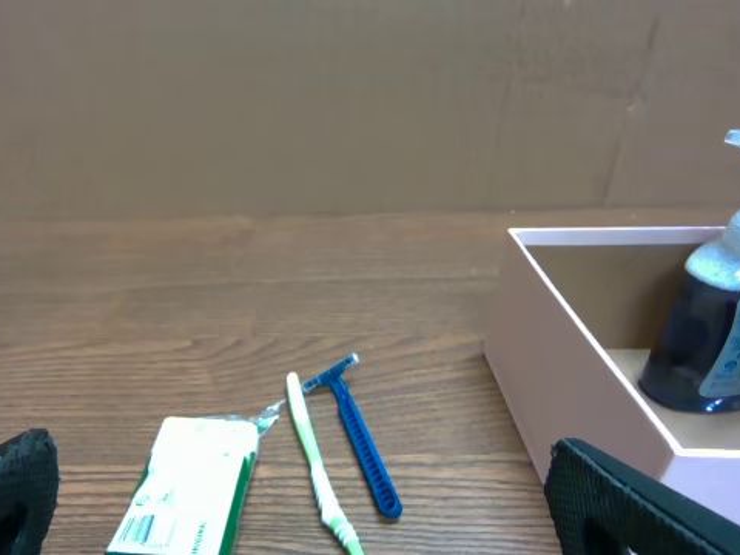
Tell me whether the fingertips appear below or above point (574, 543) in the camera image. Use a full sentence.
The fingertips appear above point (574, 543) in the camera image.
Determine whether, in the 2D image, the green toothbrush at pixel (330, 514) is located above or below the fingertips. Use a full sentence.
In the 2D image, the green toothbrush at pixel (330, 514) is below the fingertips.
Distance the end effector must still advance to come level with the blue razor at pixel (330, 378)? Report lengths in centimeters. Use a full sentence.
The axial distance from the jaws to the blue razor at pixel (330, 378) is 21.2 cm.
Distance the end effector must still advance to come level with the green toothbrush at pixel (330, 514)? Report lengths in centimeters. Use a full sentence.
The axial distance from the jaws to the green toothbrush at pixel (330, 514) is 10.7 cm.
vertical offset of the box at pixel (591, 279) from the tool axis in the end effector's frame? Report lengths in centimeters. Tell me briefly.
Go 8.0 cm down.
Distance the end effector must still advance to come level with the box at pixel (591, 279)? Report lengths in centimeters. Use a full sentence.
The axial distance from the jaws to the box at pixel (591, 279) is 24.0 cm.
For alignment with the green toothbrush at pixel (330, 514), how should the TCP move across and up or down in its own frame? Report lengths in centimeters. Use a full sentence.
For a straight-on approach to the green toothbrush at pixel (330, 514), shift the end effector 1.3 cm to the right and 15.0 cm down.
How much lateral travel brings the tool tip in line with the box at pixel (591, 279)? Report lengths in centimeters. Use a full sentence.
For the fingers to line up with the box at pixel (591, 279), the hand should shift 19.8 cm to the right.
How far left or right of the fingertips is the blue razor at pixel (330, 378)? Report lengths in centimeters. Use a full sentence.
The lateral move that lines the hand up with the blue razor at pixel (330, 378) is 1.7 cm to the right.
